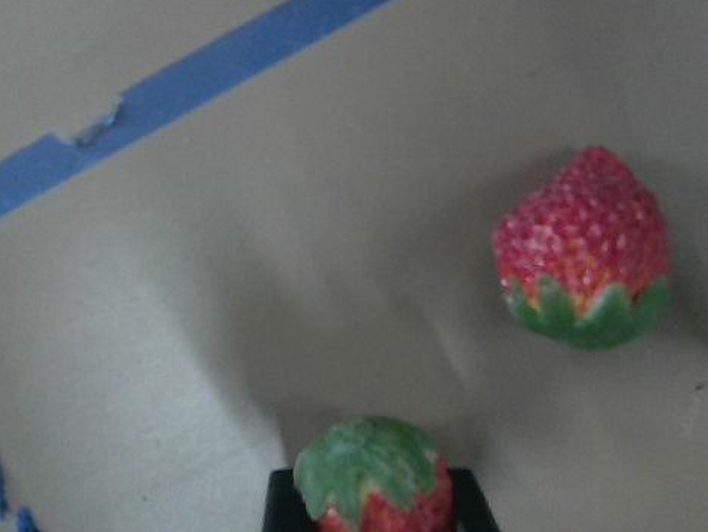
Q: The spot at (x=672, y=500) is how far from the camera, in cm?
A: 16.2 centimetres.
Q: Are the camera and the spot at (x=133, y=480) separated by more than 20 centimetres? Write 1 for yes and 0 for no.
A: 0
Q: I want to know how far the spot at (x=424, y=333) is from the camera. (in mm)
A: 154 millimetres.
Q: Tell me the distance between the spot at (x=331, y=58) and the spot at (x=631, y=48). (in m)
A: 0.060 metres.
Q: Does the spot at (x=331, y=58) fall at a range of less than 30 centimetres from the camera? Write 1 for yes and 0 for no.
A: 1
